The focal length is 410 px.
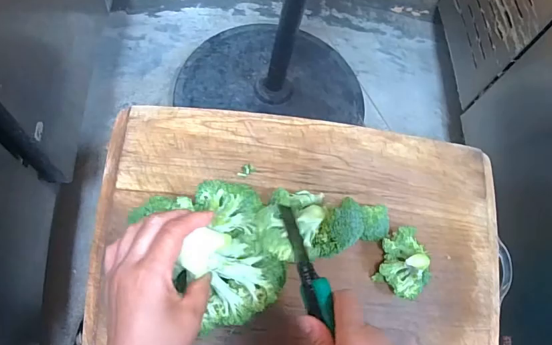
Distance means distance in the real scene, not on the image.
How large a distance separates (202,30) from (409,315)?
2.731ft

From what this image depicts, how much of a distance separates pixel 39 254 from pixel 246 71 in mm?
563

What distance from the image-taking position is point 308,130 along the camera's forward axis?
49.1 centimetres

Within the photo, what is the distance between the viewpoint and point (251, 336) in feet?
1.316

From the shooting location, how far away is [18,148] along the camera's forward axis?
1.462 feet

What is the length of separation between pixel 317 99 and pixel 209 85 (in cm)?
23.1

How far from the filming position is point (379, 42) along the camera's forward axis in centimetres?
106.6

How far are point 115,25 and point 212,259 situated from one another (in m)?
0.860

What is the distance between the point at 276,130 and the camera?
0.483 metres

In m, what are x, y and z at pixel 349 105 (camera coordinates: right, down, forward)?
(0.161, -0.152, 0.902)

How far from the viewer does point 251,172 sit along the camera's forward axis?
18.16 inches

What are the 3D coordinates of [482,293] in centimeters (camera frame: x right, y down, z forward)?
(25.7, 14.2, 44.9)

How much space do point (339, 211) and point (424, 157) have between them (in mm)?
172

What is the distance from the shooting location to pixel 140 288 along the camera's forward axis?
258mm

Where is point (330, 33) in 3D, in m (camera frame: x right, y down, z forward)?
(0.139, -0.368, 1.033)

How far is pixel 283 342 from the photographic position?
0.400m

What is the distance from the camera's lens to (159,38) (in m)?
0.954
